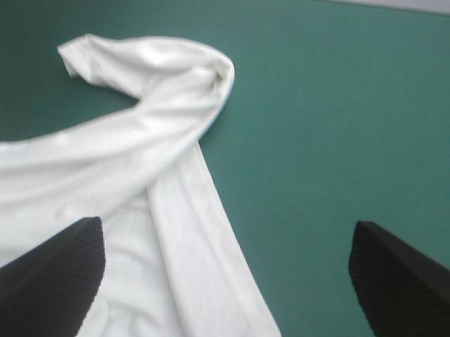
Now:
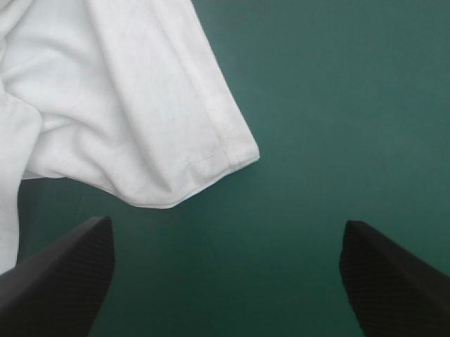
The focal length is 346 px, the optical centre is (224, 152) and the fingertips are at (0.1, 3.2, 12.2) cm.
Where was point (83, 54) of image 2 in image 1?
[146, 259]
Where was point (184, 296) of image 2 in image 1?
out of view
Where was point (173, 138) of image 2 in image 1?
[212, 326]
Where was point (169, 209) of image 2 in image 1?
out of view
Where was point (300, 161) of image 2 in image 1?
out of view
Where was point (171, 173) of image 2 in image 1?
out of view
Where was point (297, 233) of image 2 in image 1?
out of view
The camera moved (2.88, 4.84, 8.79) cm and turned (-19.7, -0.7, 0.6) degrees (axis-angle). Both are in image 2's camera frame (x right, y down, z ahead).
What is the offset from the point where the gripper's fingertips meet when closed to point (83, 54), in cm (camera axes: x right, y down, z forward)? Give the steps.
In image 1: (146, 259)
Lens distortion: small
Corrected for the turn = (146, 259) rotated by (19.7, 0.7, -0.6) degrees = (154, 137)
Shift in y = 137 - 54 = 83 px
Pixels from centre = 137 - 152 = -15 px
Depth = (focal length * move down - pixels from centre * move ahead) / shift = (346 * 4.84 - (-15) * 8.79) / 83 = (1674.64 - (-131.85)) / 83 = 1806.49 / 83 = 21.8 cm
Right of the camera ≈ -8.7 cm
Down from the camera ≈ -6.1 cm
Offset = (right, down, depth) - fingertips = (-8.7, -6.1, 21.8) - (0.1, 3.2, 12.2) = (-8.8, -9.3, 9.6) cm
Is that point where the fingertips would close? no
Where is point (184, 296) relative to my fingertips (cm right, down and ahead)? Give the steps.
In image 1: out of view, so can't triangulate
Depth ≈ 25.7 cm
Right of the camera = (x - centre x) * depth / focal length = (184 - 224) * 25.7 / 346 = -3.0 cm
Down from the camera = (y - centre y) * depth / focal length = (296 - 152) * 25.7 / 346 = 10.7 cm
Offset = (right, down, depth) - fingertips = (-3.0, 10.7, 25.7) - (0.1, 3.2, 12.2) = (-3.1, 7.5, 13.5) cm
Is that point where the fingertips would close? no
